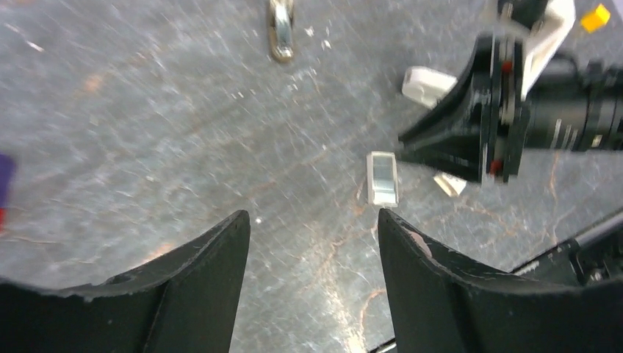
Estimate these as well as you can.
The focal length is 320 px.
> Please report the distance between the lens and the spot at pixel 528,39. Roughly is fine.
Approx. 18 centimetres
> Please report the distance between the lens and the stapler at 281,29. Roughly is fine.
Approx. 34 centimetres
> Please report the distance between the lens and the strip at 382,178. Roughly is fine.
Approx. 35 centimetres
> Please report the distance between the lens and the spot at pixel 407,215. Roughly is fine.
Approx. 36 centimetres
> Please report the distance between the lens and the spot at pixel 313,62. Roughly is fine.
Approx. 36 centimetres
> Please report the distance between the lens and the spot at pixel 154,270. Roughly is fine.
Approx. 8 centimetres
